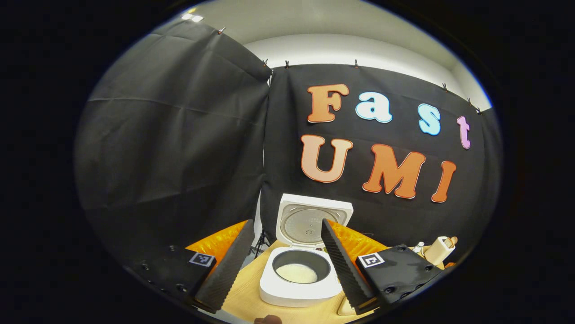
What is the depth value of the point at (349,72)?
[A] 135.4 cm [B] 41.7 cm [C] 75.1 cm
[C]
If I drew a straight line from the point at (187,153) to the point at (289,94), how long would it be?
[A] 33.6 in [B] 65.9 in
[A]
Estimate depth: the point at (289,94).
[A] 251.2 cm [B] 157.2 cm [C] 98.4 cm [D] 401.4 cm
[C]
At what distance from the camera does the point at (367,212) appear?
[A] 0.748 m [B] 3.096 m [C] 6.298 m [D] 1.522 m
[A]
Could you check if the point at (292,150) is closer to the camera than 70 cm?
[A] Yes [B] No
[B]
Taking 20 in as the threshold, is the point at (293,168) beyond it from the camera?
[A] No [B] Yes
[B]
